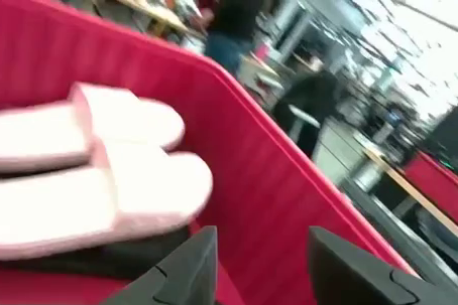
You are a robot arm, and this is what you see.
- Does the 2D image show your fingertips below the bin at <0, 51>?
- yes
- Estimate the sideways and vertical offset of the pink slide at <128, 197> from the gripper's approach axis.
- 11.2 centimeters left / 7.3 centimeters down
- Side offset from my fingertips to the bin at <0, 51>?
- 27.6 centimeters left
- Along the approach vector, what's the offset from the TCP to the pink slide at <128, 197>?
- 20.4 centimeters
